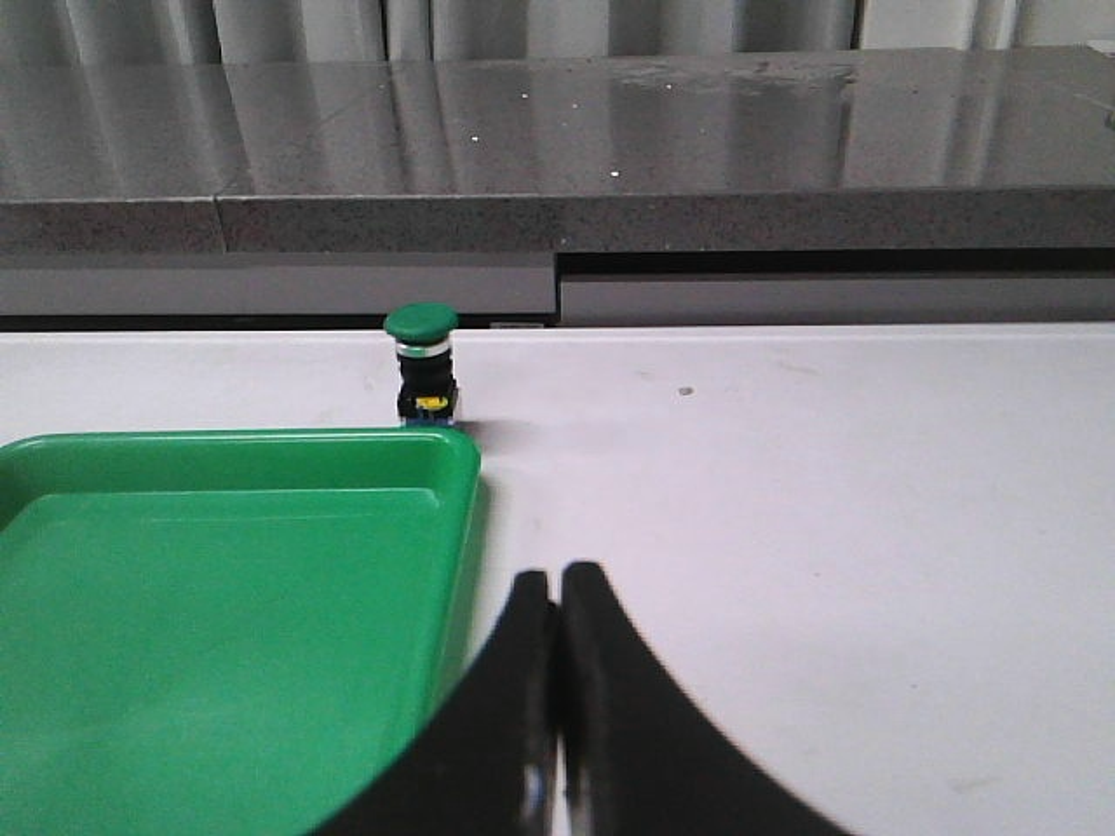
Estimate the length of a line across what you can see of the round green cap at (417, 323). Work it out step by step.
Actual size ≈ 3.6 cm
Endpoints: (385, 323), (457, 323)
Size in the image = 457 - 385 = 72 px
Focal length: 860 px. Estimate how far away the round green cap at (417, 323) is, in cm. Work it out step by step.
Depth = focal length · actual size / size in the image = 860 · 3.6 / 72 = 43.0 cm
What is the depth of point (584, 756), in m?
0.080
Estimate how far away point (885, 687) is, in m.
0.324
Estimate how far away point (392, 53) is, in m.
1.118
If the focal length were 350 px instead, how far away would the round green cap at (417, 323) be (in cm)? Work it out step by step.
Depth = focal length · actual size / size in the image = 350 · 3.6 / 72 = 17.5 cm
